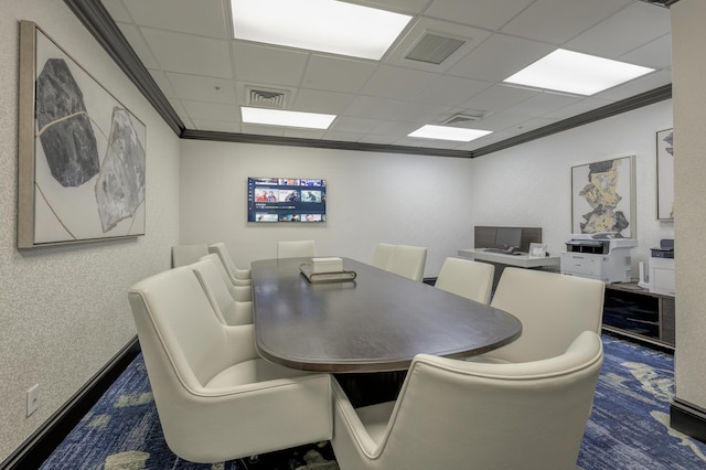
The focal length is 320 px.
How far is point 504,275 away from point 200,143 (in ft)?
15.4

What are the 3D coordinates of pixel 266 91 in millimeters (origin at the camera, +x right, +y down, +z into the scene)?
(-916, -1523, 3391)

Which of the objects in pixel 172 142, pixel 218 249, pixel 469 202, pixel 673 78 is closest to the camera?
pixel 673 78

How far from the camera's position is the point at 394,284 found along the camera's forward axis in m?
2.18

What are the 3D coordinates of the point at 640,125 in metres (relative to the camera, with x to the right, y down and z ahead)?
(3.16, -1.21, 3.52)

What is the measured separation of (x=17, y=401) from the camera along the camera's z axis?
4.81 ft

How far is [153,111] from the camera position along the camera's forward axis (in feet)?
11.6

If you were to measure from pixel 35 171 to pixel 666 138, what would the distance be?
508cm

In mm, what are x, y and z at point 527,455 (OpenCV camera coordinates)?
(340, 428, 623)

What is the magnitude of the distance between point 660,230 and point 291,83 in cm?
409

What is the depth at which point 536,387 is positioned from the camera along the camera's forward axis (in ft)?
1.80

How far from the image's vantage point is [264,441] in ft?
3.43

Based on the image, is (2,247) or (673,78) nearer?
(2,247)

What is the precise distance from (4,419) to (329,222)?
435cm

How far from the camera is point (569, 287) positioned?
152cm

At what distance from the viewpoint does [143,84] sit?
3059 millimetres

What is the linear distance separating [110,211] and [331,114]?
2659mm

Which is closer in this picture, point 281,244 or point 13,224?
point 13,224

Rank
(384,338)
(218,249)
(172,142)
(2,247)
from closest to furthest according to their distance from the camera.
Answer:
1. (384,338)
2. (2,247)
3. (218,249)
4. (172,142)

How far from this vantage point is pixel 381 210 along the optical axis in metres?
5.75

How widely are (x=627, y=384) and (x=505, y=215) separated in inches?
136

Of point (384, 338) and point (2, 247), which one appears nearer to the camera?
point (384, 338)

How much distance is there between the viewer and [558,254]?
4512 millimetres
